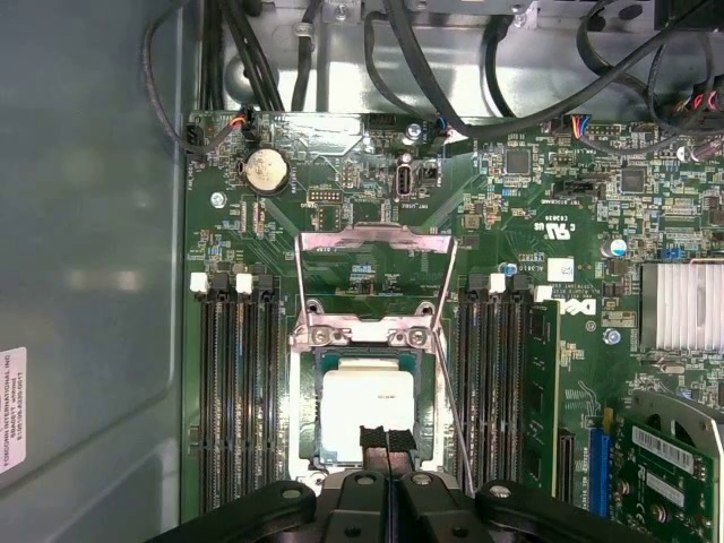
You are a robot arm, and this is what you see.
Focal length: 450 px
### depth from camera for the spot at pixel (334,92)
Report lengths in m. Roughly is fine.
0.24

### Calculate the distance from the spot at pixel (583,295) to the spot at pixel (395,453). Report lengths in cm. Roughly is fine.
14

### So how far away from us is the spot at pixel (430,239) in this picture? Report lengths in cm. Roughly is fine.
17

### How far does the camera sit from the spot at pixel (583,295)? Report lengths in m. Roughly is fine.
0.22

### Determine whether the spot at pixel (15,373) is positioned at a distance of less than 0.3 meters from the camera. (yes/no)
Yes.

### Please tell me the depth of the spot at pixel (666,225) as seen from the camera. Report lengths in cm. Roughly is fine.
22

